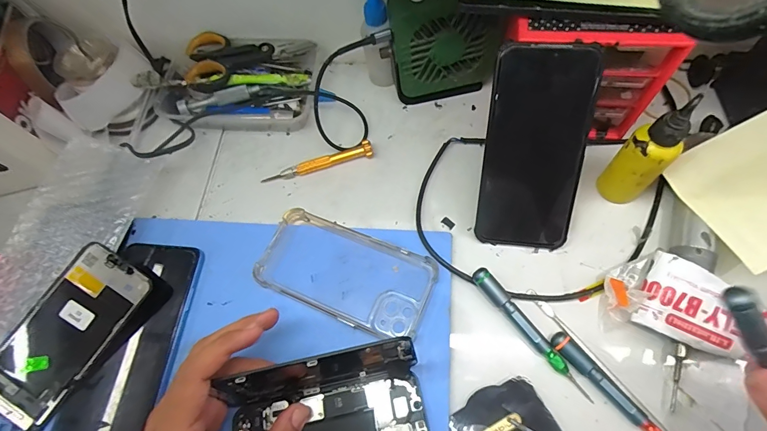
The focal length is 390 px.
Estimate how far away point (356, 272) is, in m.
0.336
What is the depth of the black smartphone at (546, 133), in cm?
31.8
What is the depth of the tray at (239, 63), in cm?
43.3
